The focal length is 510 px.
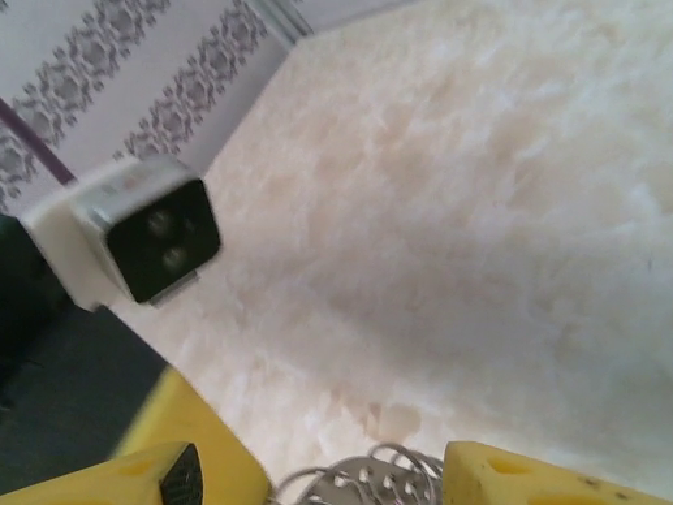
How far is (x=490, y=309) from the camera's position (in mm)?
301

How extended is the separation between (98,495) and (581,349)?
0.790 ft

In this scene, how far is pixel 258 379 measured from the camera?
398 mm

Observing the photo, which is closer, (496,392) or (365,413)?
(496,392)

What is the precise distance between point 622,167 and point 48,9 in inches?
26.63

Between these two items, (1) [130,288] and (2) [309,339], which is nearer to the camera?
(1) [130,288]

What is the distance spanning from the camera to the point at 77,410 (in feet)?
0.38

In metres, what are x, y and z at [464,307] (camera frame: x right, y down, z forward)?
(0.077, 0.034, 0.313)

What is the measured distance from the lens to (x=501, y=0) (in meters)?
0.49

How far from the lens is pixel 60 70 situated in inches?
25.85

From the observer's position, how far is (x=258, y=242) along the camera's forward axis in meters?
0.52

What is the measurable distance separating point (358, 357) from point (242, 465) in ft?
0.74

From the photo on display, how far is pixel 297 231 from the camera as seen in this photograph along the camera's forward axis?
19.18 inches

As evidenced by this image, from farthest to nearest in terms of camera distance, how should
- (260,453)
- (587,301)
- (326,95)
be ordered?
1. (326,95)
2. (260,453)
3. (587,301)

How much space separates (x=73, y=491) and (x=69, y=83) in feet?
2.36

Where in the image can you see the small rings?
(359, 486)

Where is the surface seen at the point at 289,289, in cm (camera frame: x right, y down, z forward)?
(-4.1, 3.2, 44.0)

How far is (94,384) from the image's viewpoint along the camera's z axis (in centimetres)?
12.1
